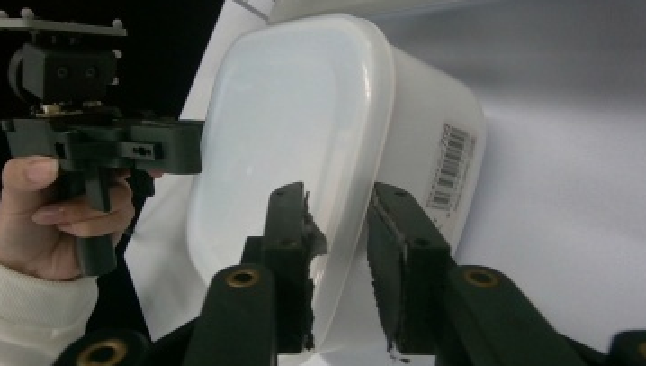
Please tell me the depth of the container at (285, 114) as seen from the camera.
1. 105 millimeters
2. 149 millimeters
2
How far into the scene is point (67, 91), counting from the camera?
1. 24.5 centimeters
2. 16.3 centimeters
1
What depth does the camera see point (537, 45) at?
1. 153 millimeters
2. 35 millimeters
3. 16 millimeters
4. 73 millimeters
1
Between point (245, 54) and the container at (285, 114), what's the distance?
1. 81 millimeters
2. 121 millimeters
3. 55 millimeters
3
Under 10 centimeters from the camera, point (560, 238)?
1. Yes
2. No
2
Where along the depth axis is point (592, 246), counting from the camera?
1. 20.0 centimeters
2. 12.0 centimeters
2
